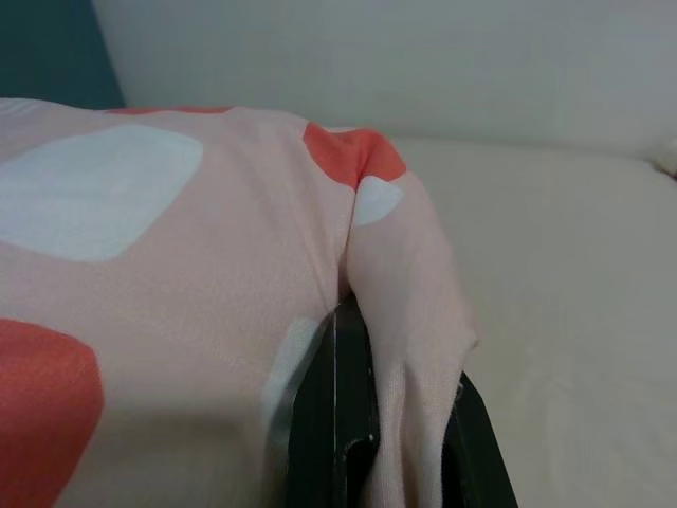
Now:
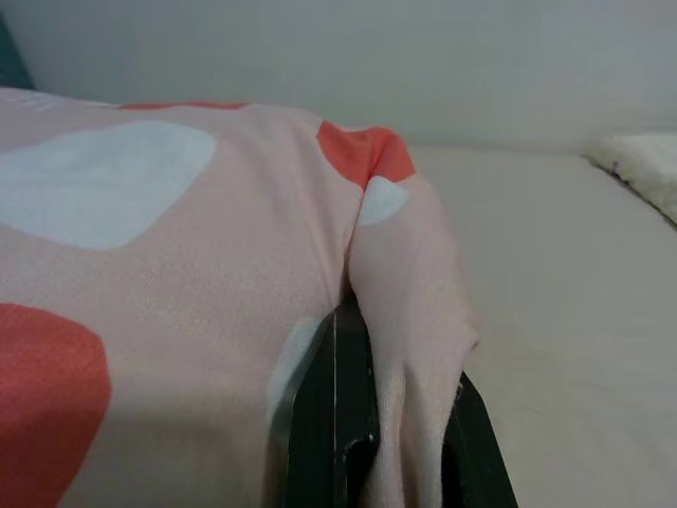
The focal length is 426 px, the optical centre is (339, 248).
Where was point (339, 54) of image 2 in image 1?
[390, 43]
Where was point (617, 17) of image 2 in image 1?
out of view
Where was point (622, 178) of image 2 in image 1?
out of view
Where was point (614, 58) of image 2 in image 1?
out of view
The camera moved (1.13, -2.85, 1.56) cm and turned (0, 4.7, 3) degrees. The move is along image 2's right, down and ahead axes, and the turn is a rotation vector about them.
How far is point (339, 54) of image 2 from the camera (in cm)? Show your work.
Same point in image 1: (390, 43)
Lens distortion: small
Without the rotation = (390, 43) rotated by (0, -4.7, -3) degrees = (344, 43)
Disparity in y = 43 - 54 = -11 px
Pixels from centre = 43 - 248 = -205 px
Depth = (focal length × move down - pixels from centre × move ahead) / disparity = (426 × (-2.85) - (-205) × 1.56) / (-11) = (-1214.1 - (-319.8)) / (-11) = -894.3 / (-11) = 81.3 cm
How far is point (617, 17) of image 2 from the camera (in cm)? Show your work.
Same point in image 1: out of view, so can't triangulate
Estimated depth ≈ 76.3 cm
